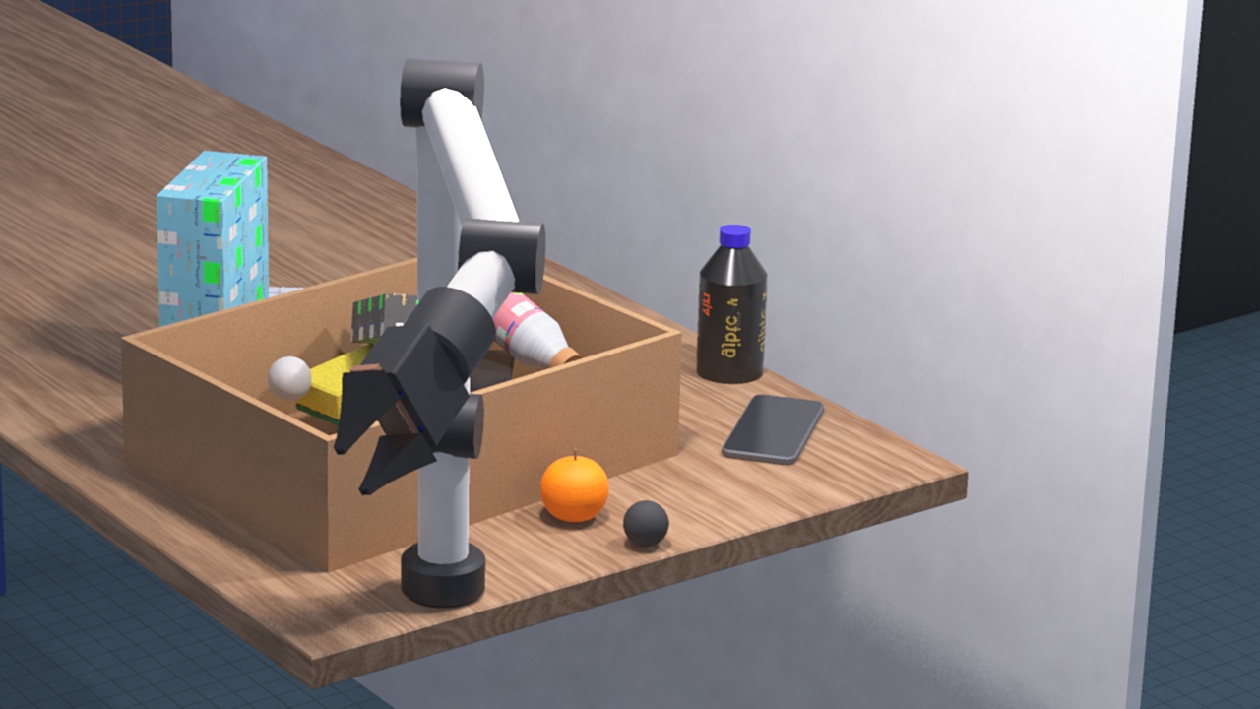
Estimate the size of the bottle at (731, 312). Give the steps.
Actual size ≈ 15.3 cm
Edge pixels: (729, 383), (735, 225)
Apparent size = √((735 - 729)² + (383 - 225)²) = 158 px
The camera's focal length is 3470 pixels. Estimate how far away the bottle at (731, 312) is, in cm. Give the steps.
Depth = focal length · actual size / apparent size = 3470 · 15.3 / 158 = 336.0 cm
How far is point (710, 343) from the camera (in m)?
3.32
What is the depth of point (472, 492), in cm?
299.6
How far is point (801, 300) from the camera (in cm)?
366.6
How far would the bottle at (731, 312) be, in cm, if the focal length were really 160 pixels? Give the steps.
Depth = focal length · actual size / apparent size = 160 · 15.3 / 158 = 15.5 cm
